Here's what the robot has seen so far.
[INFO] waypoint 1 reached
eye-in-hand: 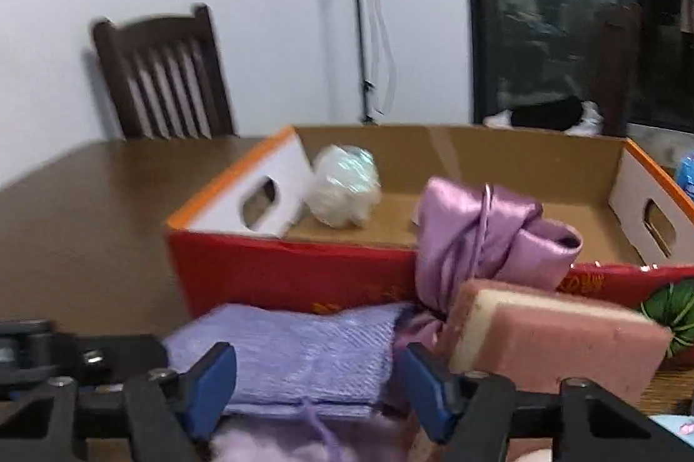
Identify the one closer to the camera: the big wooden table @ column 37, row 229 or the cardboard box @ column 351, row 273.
the cardboard box

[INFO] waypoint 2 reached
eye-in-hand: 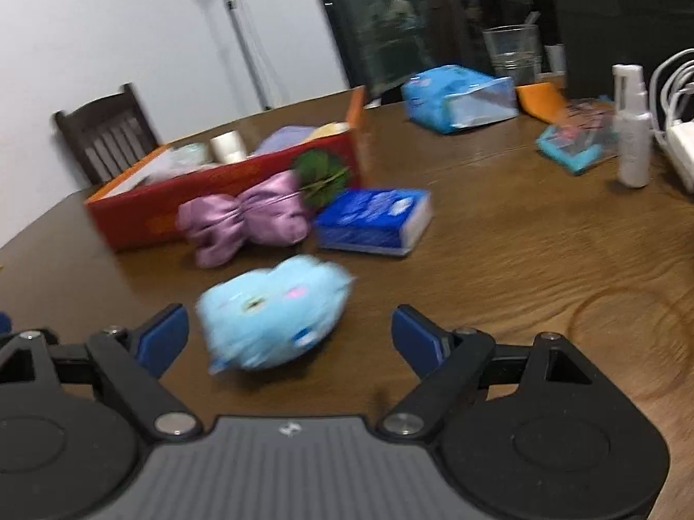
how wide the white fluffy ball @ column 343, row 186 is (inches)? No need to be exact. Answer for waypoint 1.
2 in

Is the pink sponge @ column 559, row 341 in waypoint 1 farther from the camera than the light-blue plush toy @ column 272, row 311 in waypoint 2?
no

